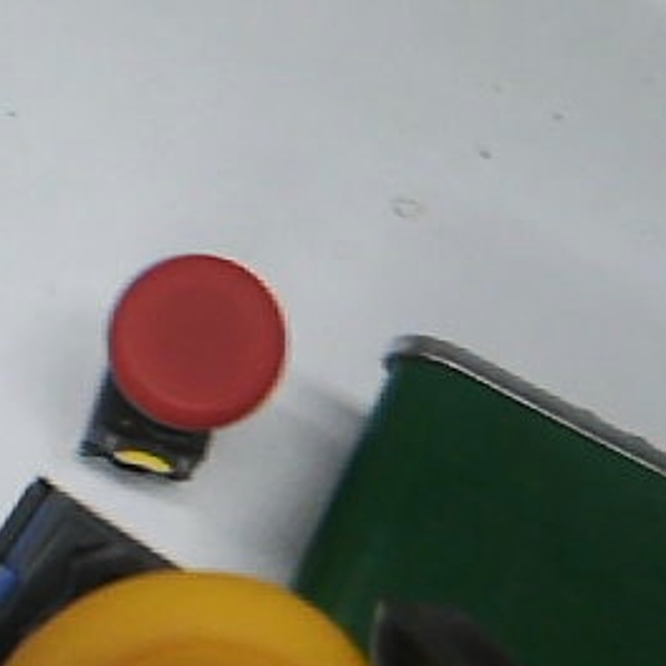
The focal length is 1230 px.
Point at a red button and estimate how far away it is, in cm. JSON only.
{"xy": [195, 329], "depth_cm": 25.9}
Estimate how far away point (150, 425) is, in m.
0.29
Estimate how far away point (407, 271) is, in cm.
35.2
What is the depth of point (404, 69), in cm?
36.6
